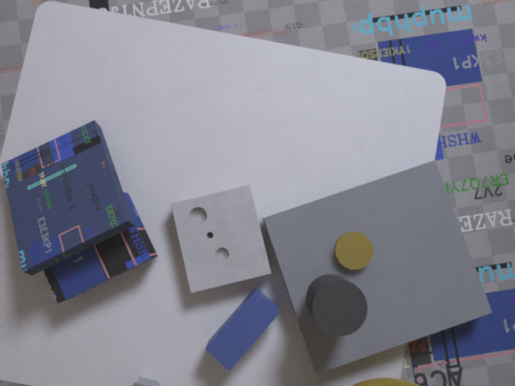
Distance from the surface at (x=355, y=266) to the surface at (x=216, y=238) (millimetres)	134
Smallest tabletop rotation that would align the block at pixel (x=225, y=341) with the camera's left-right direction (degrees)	48
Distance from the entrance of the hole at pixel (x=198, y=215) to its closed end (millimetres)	6
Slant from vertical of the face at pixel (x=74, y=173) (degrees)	69
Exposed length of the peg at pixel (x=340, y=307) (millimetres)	48
